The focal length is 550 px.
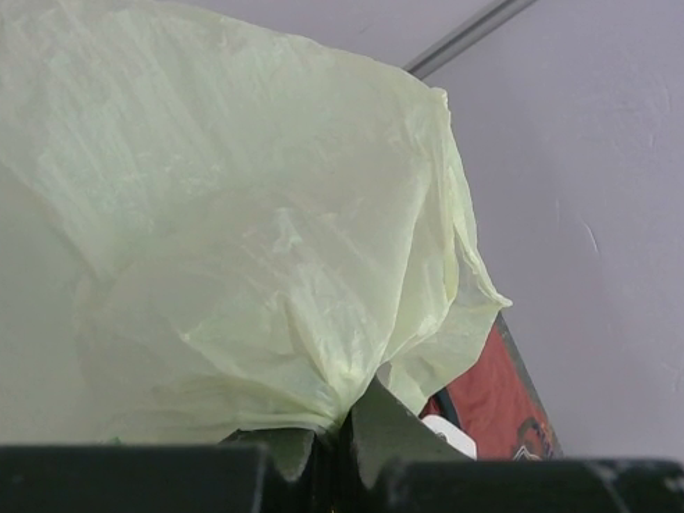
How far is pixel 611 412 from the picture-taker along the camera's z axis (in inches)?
33.69

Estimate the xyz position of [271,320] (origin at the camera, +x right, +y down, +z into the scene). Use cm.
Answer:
(-1.2, 1.1, 9.3)

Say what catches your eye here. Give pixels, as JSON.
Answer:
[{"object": "bag", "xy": [238, 224]}]

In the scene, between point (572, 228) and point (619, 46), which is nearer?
point (619, 46)

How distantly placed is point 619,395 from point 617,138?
39.5 cm

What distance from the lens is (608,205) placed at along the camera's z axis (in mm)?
795

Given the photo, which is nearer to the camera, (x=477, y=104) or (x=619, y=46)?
(x=619, y=46)

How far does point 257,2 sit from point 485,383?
53.9 centimetres

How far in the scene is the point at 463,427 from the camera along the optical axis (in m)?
0.66

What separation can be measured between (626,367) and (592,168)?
310 mm

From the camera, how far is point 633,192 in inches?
30.39

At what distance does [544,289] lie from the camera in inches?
34.52

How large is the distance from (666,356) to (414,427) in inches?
33.59

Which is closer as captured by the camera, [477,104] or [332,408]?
[332,408]

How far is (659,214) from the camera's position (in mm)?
758

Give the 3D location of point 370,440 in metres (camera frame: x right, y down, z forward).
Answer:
(0.004, 0.027, 0.080)

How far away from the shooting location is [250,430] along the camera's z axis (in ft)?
0.28

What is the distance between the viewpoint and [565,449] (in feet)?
2.99
